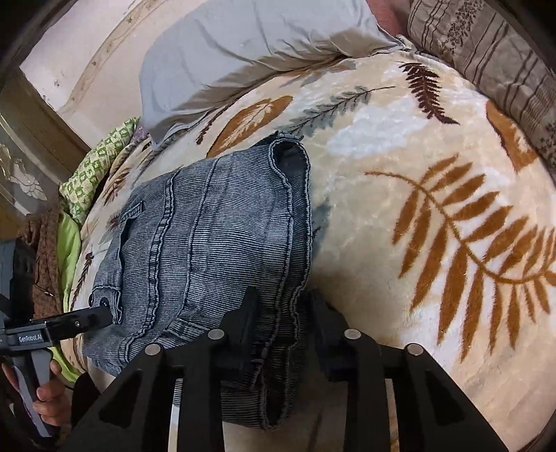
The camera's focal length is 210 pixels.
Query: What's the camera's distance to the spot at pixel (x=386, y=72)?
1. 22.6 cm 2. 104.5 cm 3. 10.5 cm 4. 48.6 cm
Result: 1. 22.6 cm
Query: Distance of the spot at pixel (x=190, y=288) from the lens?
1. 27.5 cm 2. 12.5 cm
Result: 2. 12.5 cm
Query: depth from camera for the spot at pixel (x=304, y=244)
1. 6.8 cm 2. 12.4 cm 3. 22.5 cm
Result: 2. 12.4 cm
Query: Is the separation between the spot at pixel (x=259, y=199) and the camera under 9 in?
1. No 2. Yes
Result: 2. Yes
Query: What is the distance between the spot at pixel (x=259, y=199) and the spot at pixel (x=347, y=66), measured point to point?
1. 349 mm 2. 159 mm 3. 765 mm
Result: 1. 349 mm
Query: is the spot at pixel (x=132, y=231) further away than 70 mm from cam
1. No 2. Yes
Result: 2. Yes
